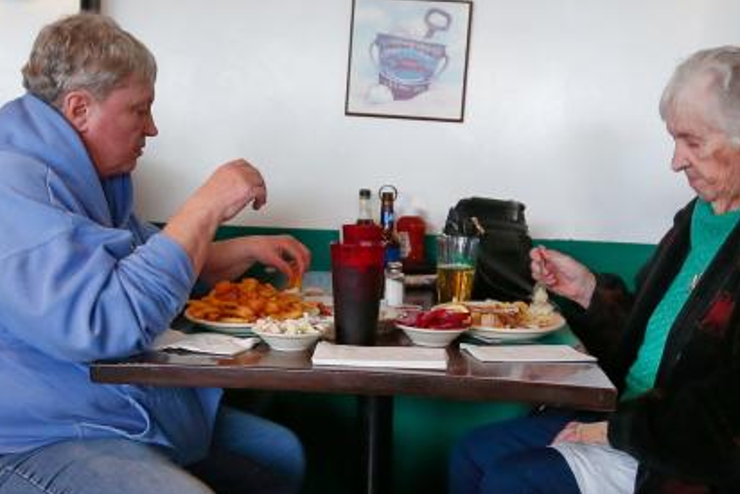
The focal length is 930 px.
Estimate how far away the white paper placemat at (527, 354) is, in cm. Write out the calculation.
Edges: (464, 353), (587, 354)
Physical size ≈ 21.7 cm
Apparent size = √((587 − 464)² + (354 − 353)²) = 123 px
Distance = focal length × physical size ÷ apparent size = 930 × 21.7 ÷ 123 = 164.1 cm
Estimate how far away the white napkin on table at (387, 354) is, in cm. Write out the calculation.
Edges: (311, 354), (447, 360)
Physical size ≈ 22.4 cm
Apparent size = √((447 − 311)² + (360 − 354)²) = 136 px
Distance = focal length × physical size ÷ apparent size = 930 × 22.4 ÷ 136 = 153.2 cm
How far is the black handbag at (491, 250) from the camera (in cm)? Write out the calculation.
Edges: (488, 197), (488, 299)
Physical size ≈ 29.5 cm
Apparent size = 299 − 197 = 102 px
Distance = focal length × physical size ÷ apparent size = 930 × 29.5 ÷ 102 = 269.0 cm
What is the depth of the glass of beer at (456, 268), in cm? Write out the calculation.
Edges: (458, 234), (454, 303)
Physical size ≈ 14.9 cm
Apparent size = √((458 − 454)² + (303 − 234)²) = 69 px
Distance = focal length × physical size ÷ apparent size = 930 × 14.9 ÷ 69 = 200.8 cm
